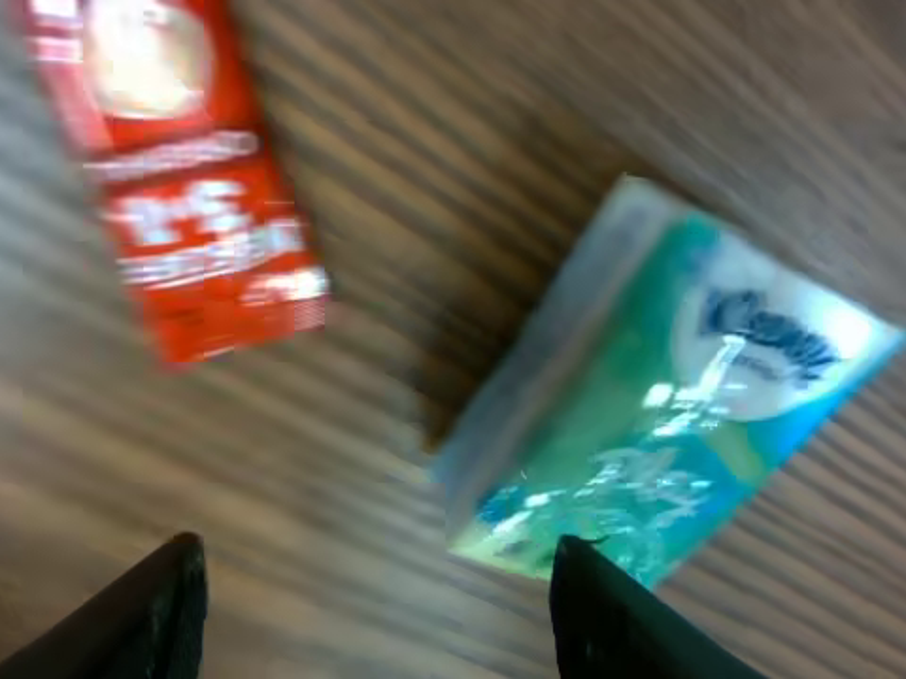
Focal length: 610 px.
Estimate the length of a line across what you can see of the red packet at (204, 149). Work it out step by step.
Real size ≈ 2.8 cm
Endpoints: (101, 187), (264, 129)
Size in the image = sqrt((264 - 101)^2 + (187 - 129)^2) = 173 px
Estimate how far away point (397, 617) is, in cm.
16.3
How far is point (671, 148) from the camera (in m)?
0.109
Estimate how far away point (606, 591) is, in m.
0.073
